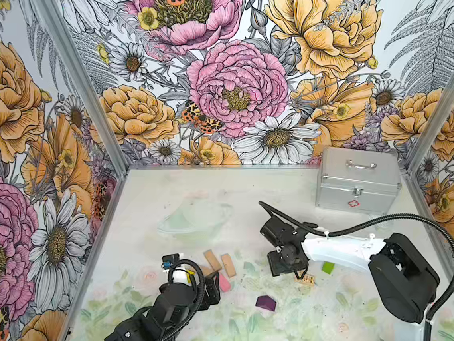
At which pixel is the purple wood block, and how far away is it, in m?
(267, 302), 0.883 m
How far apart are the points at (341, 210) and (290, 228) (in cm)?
43.5
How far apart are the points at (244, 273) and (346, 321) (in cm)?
32.4
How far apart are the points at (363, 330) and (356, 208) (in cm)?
42.8
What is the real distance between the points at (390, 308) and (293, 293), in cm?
40.2
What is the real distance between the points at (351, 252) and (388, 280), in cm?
8.9
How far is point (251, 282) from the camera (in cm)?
92.7
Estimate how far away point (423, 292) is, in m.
0.515
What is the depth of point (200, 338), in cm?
82.7
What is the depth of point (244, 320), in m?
0.851
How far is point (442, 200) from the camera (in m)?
1.089
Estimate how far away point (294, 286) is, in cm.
91.6
